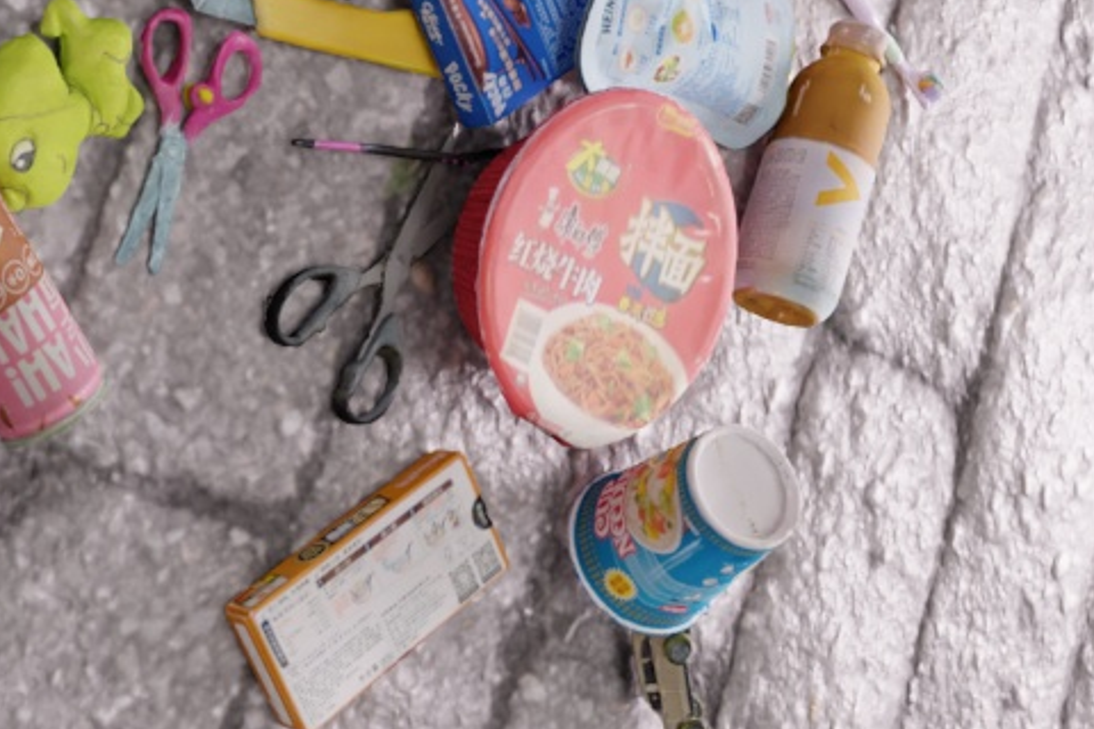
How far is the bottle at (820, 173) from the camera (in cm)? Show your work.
Opposite edges: (865, 23), (772, 321)
Real size parallel to the image plane ≈ 18.9 cm
Apparent size = √((865 - 772)² + (321 - 23)²) = 312 px
Focal length ≈ 2090 px
Distance = focal length · real size / apparent size = 2090 · 18.9 / 312 = 126.6 cm
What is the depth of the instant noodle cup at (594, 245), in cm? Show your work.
Opposite edges: (594, 92), (594, 448)
Real size parallel to the image plane ≈ 19.3 cm
Apparent size = 448 - 92 = 356 px
Distance = focal length · real size / apparent size = 2090 · 19.3 / 356 = 113.3 cm
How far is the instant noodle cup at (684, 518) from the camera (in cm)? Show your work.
Opposite edges: (594, 600), (773, 441)
Real size parallel to the image plane ≈ 13.1 cm
Apparent size = √((773 - 594)² + (600 - 441)²) = 239 px
Distance = focal length · real size / apparent size = 2090 · 13.1 / 239 = 114.6 cm
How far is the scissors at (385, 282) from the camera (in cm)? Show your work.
Opposite edges: (391, 144), (345, 425)
Real size parallel to the image plane ≈ 15.0 cm
Apparent size = √((391 - 345)² + (425 - 144)²) = 285 px
Distance = focal length · real size / apparent size = 2090 · 15.0 / 285 = 110.0 cm
